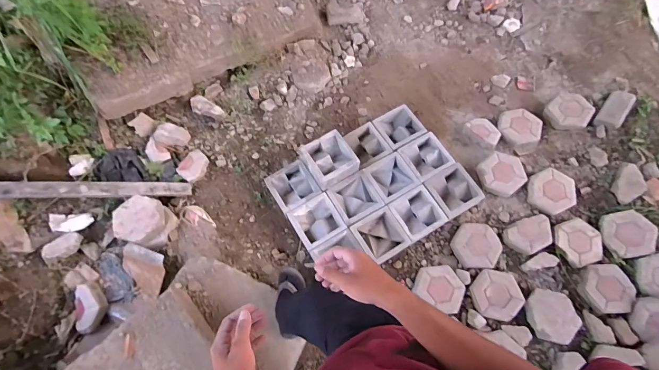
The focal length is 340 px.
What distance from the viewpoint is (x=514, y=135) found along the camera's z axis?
1.743 meters

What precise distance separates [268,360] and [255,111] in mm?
1190

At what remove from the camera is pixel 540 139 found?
1737 mm

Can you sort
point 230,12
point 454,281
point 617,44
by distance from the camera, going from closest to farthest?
point 454,281
point 230,12
point 617,44

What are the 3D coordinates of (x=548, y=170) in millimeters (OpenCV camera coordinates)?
(1013, -66, 1600)

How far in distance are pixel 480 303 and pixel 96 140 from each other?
75.56 inches

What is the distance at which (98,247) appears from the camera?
1.545 m

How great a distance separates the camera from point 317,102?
6.133 ft

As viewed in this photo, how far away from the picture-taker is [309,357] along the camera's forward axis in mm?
1411

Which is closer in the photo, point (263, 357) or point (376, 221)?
point (263, 357)

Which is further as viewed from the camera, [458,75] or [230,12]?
[458,75]

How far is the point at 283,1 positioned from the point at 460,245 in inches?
58.67

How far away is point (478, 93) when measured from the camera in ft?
6.252

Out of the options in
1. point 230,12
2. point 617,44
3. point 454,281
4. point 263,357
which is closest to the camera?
point 263,357

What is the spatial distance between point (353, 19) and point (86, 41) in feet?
4.415

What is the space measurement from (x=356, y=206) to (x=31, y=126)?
4.409ft

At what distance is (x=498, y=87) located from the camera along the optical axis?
191.2 cm

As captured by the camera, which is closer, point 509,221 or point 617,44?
point 509,221

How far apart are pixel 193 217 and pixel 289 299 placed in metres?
0.608

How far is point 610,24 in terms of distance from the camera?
1940 mm

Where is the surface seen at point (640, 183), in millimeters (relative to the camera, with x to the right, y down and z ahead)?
(1484, -5, 1654)

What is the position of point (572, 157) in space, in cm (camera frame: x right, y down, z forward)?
(121.1, -14.0, 172.4)

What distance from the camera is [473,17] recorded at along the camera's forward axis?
2.059m
